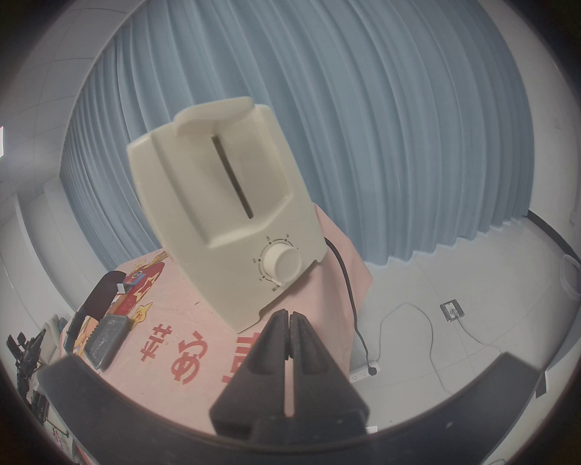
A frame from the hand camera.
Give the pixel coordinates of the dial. <280, 263>
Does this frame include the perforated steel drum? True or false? false
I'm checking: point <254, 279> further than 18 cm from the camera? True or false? false
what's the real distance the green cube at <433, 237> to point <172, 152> I'd need a view that shows the green cube, and this one doesn't.
